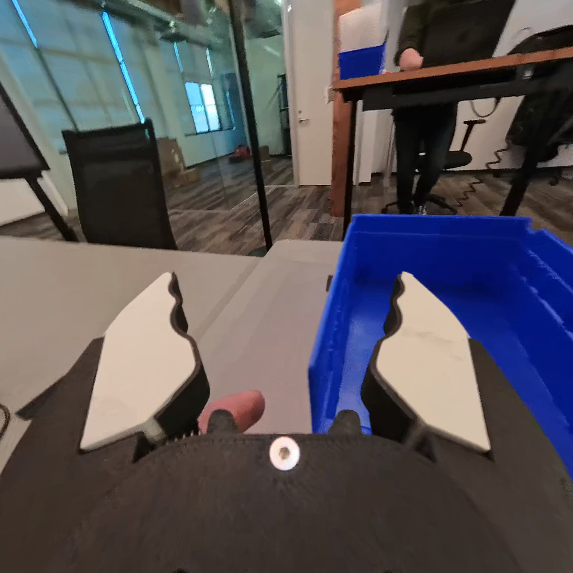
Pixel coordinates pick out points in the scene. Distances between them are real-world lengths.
- Distance, the spot at pixel (500, 174) to the spot at pixel (227, 367)?
- 4794mm
- What is the distance between the camera and the spot at pixel (449, 35)?
- 1110mm
- Distance of the spot at pixel (75, 413) from the lens?
- 60mm
- What is the distance between the camera and the spot at pixel (226, 235)?
- 2480mm
